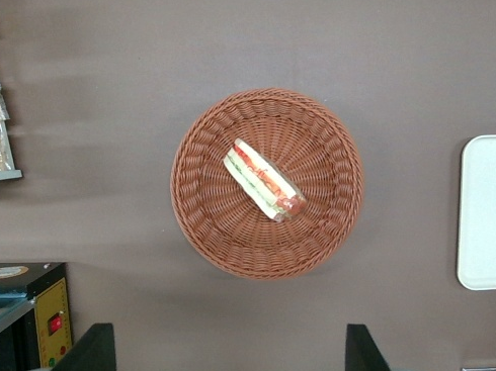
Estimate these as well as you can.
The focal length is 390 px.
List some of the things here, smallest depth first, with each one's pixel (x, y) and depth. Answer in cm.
1. packaged bread: [275, 195], 54.6 cm
2. round brown wicker basket: [307, 142], 59.9 cm

